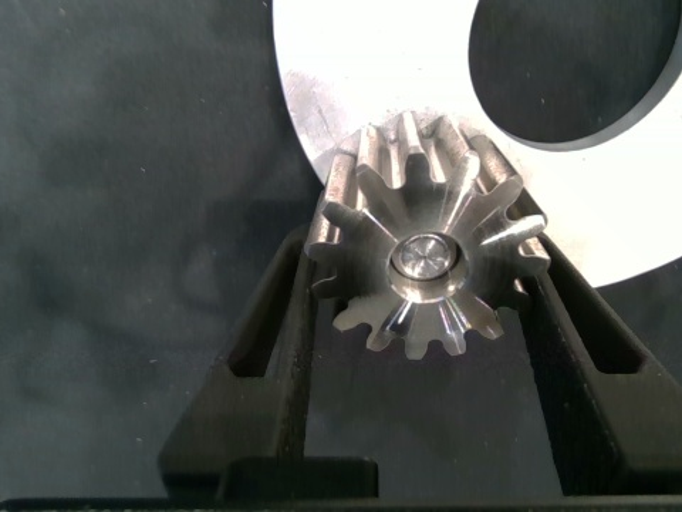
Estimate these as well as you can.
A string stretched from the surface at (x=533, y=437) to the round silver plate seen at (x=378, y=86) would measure 15 cm.
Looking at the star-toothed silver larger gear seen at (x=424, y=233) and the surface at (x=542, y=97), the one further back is the surface at (x=542, y=97).
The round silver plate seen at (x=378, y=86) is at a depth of 11 cm.
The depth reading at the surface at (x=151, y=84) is 12 cm.
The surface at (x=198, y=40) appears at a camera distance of 12 cm.
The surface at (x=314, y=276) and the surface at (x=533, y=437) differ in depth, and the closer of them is the surface at (x=314, y=276).
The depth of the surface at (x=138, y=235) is 14 cm.
